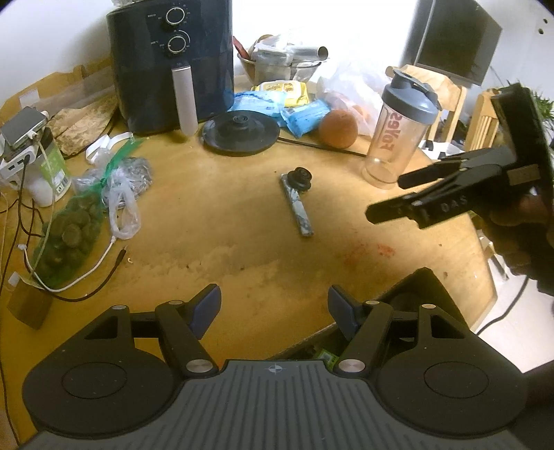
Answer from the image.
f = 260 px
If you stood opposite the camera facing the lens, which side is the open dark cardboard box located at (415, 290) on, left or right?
Left
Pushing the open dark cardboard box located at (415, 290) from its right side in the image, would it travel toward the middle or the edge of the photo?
The middle
